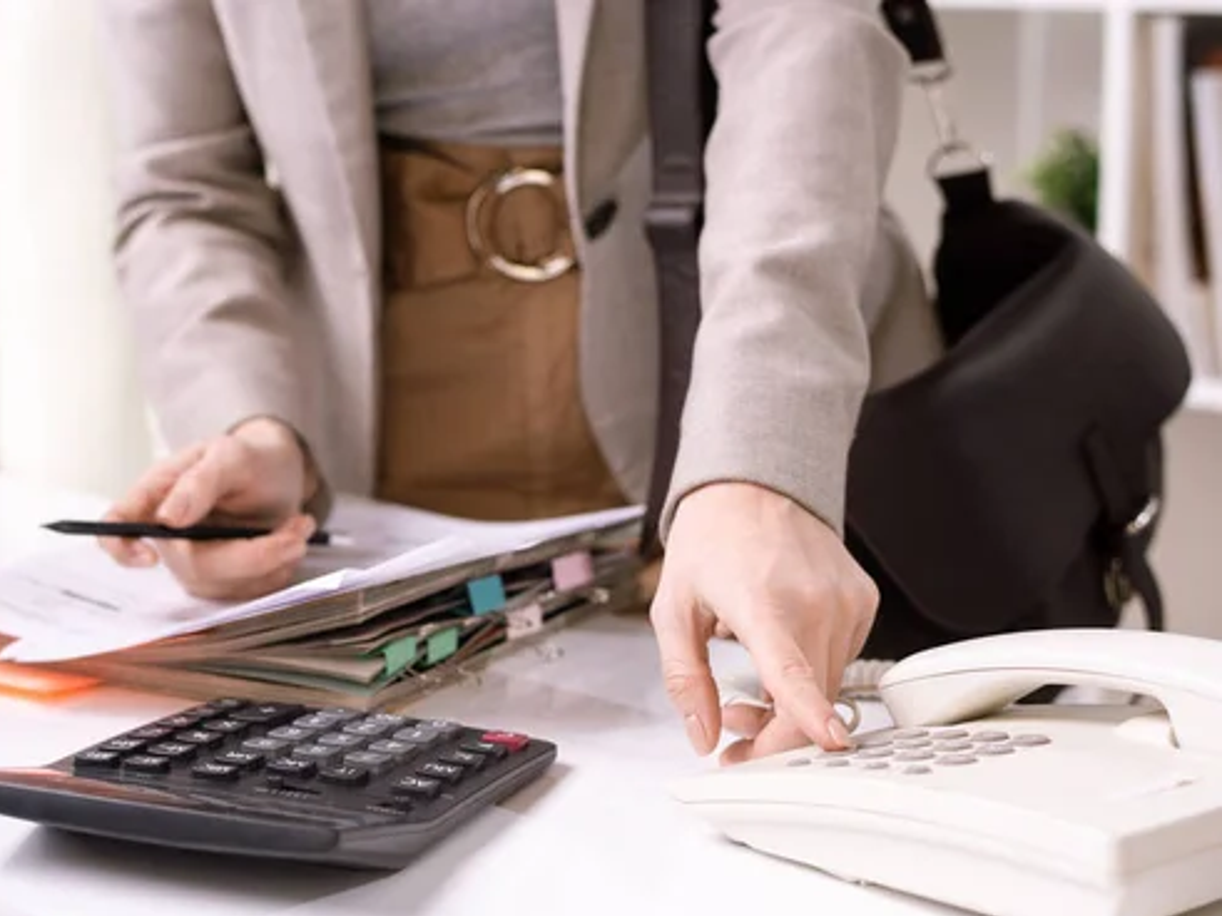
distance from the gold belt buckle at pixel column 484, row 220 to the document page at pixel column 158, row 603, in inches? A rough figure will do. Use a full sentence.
The gold belt buckle at pixel column 484, row 220 and the document page at pixel column 158, row 603 are 11 inches apart.
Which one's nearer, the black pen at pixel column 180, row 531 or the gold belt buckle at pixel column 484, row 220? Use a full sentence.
In the depth comparison of the black pen at pixel column 180, row 531 and the gold belt buckle at pixel column 484, row 220, the closer one is the black pen.
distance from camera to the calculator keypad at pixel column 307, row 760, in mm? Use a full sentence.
In camera coordinates, the calculator keypad at pixel column 307, row 760 has a depth of 1113 millimeters.
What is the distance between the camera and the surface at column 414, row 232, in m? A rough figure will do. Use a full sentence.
The distance from the camera to the surface at column 414, row 232 is 1.54 meters.
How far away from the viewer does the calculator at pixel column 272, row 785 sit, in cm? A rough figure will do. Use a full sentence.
The estimated depth of the calculator at pixel column 272, row 785 from the camera is 110 centimeters.
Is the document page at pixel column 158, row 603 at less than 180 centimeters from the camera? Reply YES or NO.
YES
